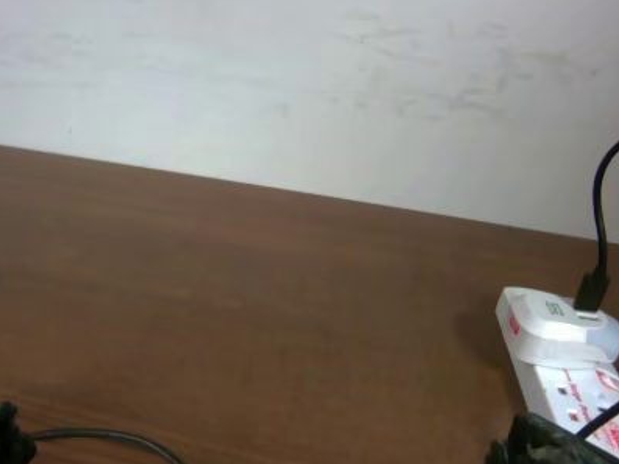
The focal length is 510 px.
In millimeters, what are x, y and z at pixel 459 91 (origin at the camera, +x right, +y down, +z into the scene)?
(161, -153, 570)

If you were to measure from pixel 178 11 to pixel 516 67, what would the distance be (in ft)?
1.21

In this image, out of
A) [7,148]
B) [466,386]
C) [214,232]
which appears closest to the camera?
[466,386]

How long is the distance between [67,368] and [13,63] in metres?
0.45

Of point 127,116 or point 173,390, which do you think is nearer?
point 173,390

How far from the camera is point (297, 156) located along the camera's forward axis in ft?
2.02

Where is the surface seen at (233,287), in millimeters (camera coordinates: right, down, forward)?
(-67, 48, 433)

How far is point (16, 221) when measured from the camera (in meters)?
0.47

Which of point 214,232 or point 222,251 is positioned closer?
point 222,251

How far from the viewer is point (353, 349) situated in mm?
383

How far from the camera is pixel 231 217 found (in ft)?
1.80

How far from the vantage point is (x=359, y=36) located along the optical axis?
0.55m

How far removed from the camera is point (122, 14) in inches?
21.95

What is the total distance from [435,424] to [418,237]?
271 millimetres

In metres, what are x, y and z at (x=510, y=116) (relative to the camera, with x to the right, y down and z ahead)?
(0.218, -0.127, 0.577)

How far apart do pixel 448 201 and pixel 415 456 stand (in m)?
0.38

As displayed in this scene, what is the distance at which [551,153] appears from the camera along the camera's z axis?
59.1 cm

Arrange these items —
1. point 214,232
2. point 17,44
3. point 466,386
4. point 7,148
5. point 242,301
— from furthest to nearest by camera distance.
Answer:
point 7,148 > point 17,44 > point 214,232 > point 242,301 > point 466,386

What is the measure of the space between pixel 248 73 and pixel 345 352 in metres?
0.35

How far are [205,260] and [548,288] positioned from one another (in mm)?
332

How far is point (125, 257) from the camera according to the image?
1.468 feet

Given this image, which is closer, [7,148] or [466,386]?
[466,386]

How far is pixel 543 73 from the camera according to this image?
556 mm
